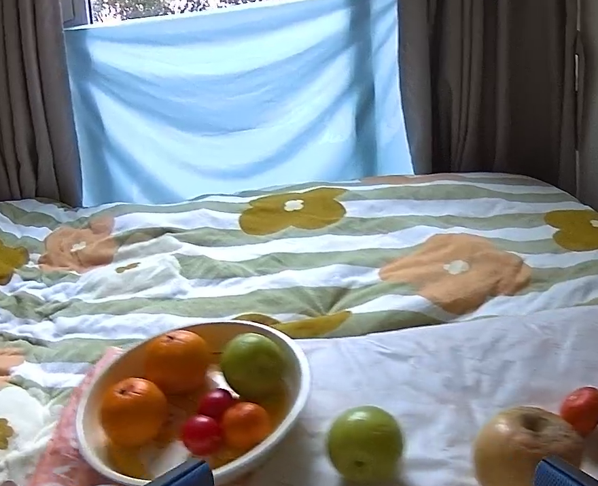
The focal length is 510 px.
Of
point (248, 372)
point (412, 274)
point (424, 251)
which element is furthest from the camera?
point (424, 251)

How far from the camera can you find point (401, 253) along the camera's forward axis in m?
1.044

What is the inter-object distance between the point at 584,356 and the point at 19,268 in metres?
1.278

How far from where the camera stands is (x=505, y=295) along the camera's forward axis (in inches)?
34.22

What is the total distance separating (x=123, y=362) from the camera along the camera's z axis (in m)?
0.445

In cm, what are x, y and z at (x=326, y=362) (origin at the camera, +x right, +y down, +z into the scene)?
(2.4, 10.9, 45.2)

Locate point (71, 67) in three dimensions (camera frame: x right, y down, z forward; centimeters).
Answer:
(-78.8, -63.1, 155.1)

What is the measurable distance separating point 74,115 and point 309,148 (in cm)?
83.8

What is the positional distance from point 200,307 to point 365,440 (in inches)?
27.12

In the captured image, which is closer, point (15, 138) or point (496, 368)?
point (496, 368)

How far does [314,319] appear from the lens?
84.0 centimetres

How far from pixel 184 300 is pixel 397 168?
1.030 metres

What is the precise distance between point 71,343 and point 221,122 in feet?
3.197

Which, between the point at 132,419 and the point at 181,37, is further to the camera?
the point at 181,37

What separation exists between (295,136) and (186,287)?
834mm

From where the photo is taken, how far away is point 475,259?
0.960 metres

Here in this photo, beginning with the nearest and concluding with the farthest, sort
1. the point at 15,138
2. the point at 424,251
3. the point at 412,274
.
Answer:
the point at 412,274 → the point at 424,251 → the point at 15,138

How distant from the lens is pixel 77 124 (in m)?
1.644

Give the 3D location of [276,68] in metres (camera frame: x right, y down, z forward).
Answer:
(-0.085, -0.578, 1.612)

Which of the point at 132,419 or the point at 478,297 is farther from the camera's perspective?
the point at 478,297

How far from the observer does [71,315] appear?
1009 millimetres

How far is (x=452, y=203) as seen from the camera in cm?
122.9

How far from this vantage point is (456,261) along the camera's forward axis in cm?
96.5
